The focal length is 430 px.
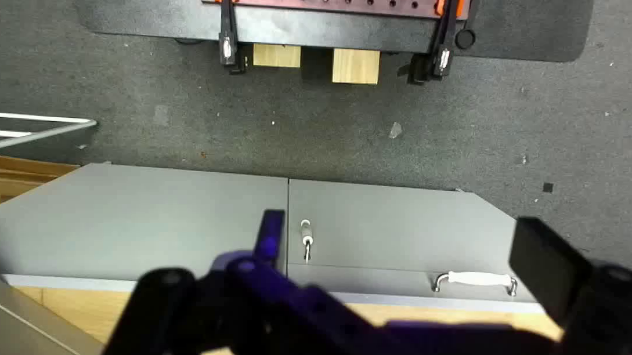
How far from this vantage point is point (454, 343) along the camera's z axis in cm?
9.2

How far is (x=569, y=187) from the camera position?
1605 millimetres

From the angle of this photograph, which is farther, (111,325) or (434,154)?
(434,154)

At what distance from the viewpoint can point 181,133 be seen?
1.46 meters

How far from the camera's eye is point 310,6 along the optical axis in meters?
0.62

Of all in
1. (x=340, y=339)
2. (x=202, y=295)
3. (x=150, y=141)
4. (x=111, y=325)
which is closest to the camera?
(x=340, y=339)

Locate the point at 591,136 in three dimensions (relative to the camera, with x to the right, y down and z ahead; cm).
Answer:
(100.1, -15.0, 157.2)

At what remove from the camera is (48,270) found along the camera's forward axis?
0.69 m

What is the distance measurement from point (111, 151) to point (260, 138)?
0.51 m

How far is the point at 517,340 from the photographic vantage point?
94 mm

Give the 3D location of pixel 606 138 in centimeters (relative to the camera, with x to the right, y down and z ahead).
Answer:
(106.2, -14.0, 157.8)

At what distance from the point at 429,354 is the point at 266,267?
0.05 metres

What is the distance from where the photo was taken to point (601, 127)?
1.57 meters

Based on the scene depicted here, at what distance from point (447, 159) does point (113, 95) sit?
117.6 cm

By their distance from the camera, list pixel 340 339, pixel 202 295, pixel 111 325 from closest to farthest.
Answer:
1. pixel 340 339
2. pixel 202 295
3. pixel 111 325

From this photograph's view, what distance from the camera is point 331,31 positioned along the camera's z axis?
2.103 feet

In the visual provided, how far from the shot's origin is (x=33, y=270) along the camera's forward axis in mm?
680

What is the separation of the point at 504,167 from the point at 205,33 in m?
1.28

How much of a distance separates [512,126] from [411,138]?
1.201 ft

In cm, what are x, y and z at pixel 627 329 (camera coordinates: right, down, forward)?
(6.4, 3.1, 8.7)

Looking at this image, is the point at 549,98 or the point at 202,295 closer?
the point at 202,295

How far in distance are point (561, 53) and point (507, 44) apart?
0.287 feet
